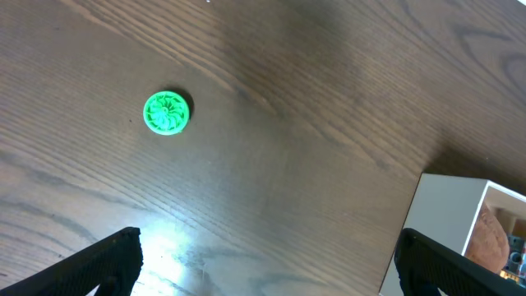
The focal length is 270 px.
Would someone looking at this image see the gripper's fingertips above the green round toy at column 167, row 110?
No

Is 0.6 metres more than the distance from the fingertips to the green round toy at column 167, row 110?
Yes

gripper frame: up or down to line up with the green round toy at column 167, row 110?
Down

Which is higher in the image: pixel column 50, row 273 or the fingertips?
The fingertips

